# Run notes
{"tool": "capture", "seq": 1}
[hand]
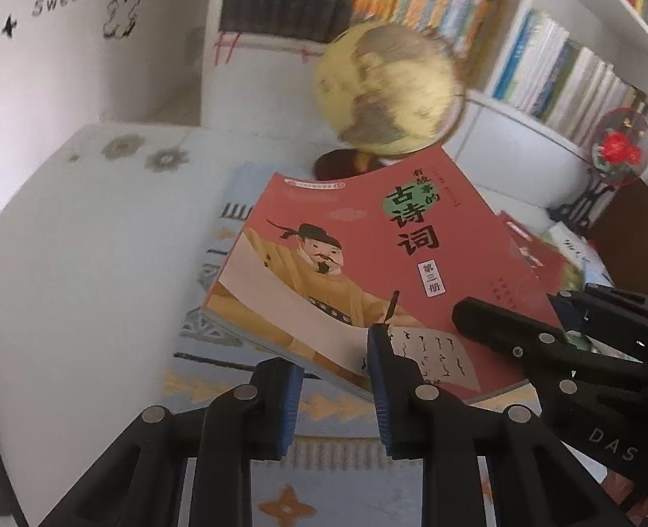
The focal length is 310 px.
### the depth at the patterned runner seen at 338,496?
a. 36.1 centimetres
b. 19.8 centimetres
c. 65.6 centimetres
b. 19.8 centimetres

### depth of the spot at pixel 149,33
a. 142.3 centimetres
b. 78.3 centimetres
a. 142.3 centimetres

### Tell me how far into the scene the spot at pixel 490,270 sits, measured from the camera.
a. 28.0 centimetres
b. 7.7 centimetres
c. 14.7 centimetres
c. 14.7 centimetres

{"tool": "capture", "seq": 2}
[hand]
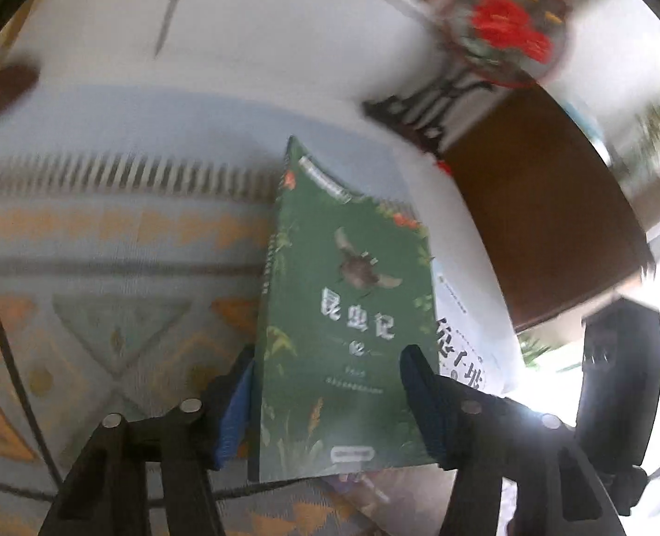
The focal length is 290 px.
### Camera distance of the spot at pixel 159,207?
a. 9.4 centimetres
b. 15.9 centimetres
b. 15.9 centimetres

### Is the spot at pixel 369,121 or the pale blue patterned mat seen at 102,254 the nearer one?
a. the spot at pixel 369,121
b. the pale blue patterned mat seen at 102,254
b. the pale blue patterned mat seen at 102,254

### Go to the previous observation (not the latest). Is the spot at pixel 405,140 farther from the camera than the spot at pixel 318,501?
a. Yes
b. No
a. Yes

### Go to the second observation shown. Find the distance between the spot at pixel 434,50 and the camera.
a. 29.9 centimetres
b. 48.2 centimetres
a. 29.9 centimetres

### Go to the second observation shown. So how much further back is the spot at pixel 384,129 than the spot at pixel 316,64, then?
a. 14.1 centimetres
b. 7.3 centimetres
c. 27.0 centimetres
b. 7.3 centimetres

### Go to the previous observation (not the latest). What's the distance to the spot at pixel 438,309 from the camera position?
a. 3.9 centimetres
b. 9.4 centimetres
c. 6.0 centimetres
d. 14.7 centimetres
d. 14.7 centimetres

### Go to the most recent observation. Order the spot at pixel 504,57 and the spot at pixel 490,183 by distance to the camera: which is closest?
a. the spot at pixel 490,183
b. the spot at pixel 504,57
b. the spot at pixel 504,57

